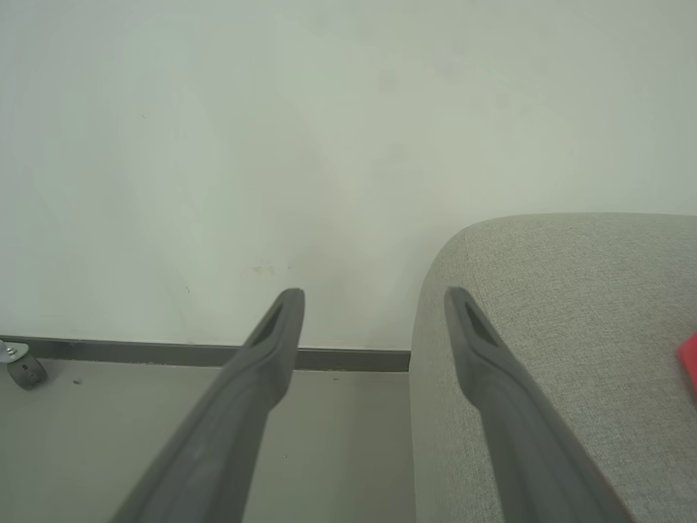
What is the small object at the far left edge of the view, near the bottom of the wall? A caster wheel.
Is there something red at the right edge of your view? Yes, part of a red object is visible at the right edge.
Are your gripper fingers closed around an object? No, nothing is held between my fingers.
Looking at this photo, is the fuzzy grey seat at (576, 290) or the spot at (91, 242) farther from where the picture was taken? the spot at (91, 242)
